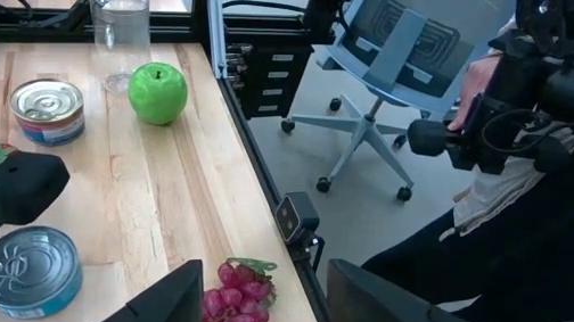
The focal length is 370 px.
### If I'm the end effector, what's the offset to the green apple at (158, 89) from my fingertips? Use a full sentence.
Reaching the green apple at (158, 89) means the fingers travel 11.0 centimetres left, 3.7 centimetres up and 40.7 centimetres forward.

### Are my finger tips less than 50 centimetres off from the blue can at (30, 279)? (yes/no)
yes

